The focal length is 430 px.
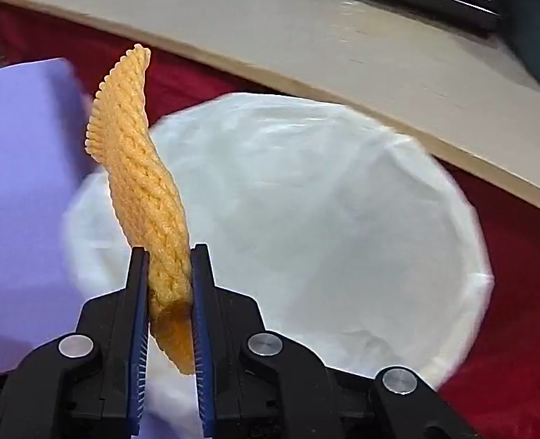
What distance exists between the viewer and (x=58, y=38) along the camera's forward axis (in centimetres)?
65.9

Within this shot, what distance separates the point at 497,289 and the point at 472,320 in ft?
0.808

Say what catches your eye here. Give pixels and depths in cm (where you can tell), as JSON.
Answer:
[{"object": "orange foam net sleeve", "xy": [144, 188]}, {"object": "white-lined bin", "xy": [309, 217], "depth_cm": 41.7}]

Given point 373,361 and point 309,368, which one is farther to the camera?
point 373,361

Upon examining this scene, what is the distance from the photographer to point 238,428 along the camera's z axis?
0.069 m

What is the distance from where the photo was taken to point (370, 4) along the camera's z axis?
19.11 inches

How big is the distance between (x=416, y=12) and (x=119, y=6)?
14.93 inches

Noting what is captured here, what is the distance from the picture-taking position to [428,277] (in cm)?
32.2

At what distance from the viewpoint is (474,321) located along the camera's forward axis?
230 millimetres

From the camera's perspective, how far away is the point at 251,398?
73 mm

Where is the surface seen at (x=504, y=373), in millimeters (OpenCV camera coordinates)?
(345, 227, 533)

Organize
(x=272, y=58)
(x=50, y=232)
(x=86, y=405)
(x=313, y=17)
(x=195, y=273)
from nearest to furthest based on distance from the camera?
1. (x=86, y=405)
2. (x=195, y=273)
3. (x=50, y=232)
4. (x=272, y=58)
5. (x=313, y=17)

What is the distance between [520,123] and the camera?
33.9 cm

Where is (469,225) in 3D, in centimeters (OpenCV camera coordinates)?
(13.6, 0.8, 27.4)

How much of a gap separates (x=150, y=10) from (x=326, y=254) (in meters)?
0.349

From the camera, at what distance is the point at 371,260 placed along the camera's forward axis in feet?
1.317

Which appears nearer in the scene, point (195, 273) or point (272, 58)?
point (195, 273)

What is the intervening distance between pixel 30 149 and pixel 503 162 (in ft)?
1.330
